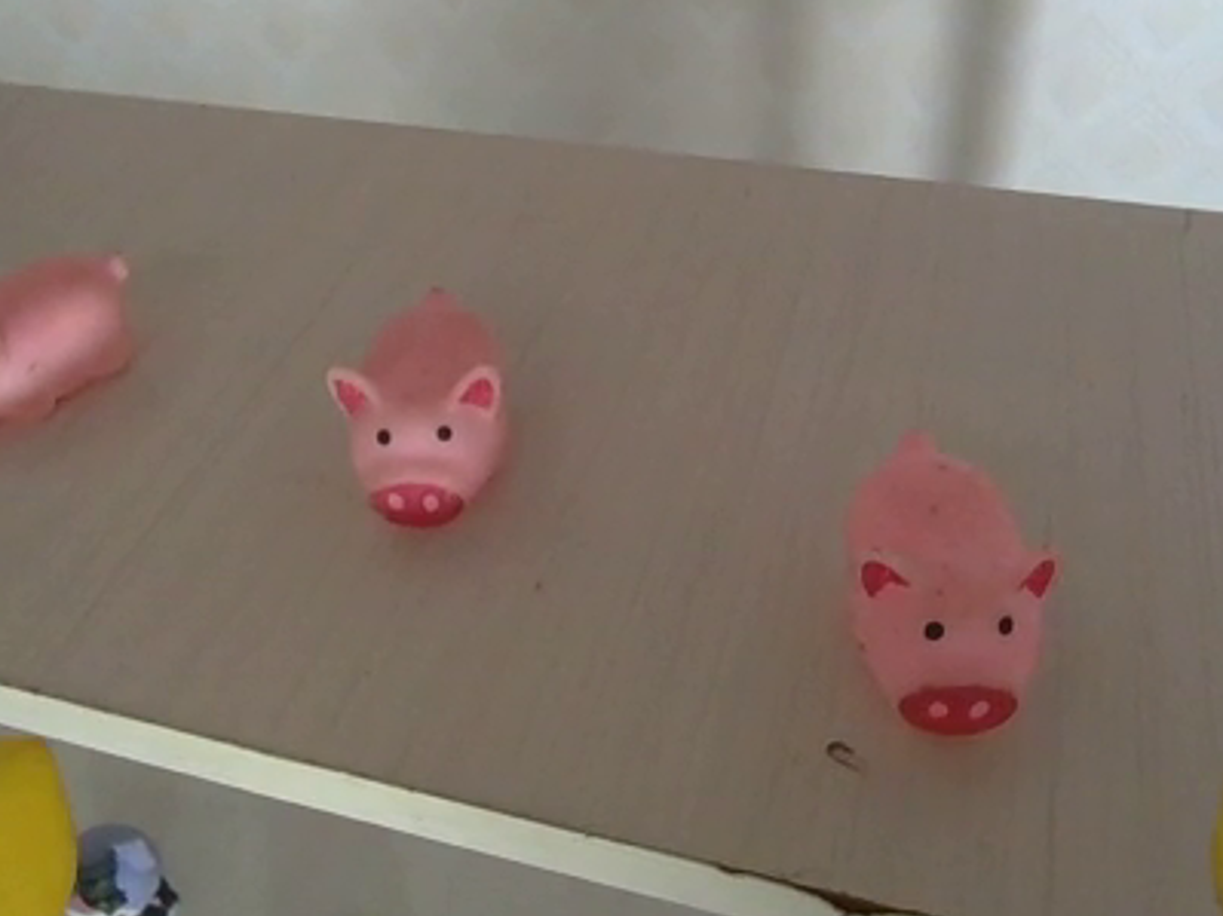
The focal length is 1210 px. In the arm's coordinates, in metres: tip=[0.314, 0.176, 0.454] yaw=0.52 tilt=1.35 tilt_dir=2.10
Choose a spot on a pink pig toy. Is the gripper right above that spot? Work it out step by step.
Pink pig toy: at (951, 583)
Where the gripper would land: below the picture
Gap right in the picture ≈ 0.044 m
Gap up in the picture ≈ 0.074 m
Picture right, in the arm's axes = (cos(yaw), sin(yaw)) = (cos(0.52), sin(0.52)) = (0.868, 0.497)
Picture up, in the arm's axes = (-sin(yaw), cos(yaw)) = (-0.497, 0.868)
Move = gap right × picture right + gap up × picture up = 0.044 × (0.868, 0.497) + 0.074 × (-0.497, 0.868) = (0.001, 0.086) m
Target = tip + move = (0.314, 0.176) + (0.001, 0.086) = (0.315, 0.262) m
Length of the move = √(0.001² + 0.086²) = 0.086 m
Lined up (within 0.02 m)? 0.086 ≥ 0.02, so no
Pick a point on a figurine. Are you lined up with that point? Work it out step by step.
Figurine: at (127, 905)
Where the gripper would land: below the picture
Gap right in the picture ≈ -0.202 m
Gap up in the picture ≈ 0.165 m
Picture right, in the arm's axes = (cos(yaw), sin(yaw)) = (cos(0.52), sin(0.52)) = (0.868, 0.497)
Picture up, in the arm's axes = (-sin(yaw), cos(yaw)) = (-0.497, 0.868)
Move = gap right × picture right + gap up × picture up = -0.202 × (0.868, 0.497) + 0.165 × (-0.497, 0.868) = (-0.257, 0.043) m
Target = tip + move = (0.314, 0.176) + (-0.257, 0.043) = (0.057, 0.219) m
Length of the move = √((-0.257)² + 0.043²) = 0.261 m
Lined up (within 0.02 m)? 0.261 ≥ 0.02, so no
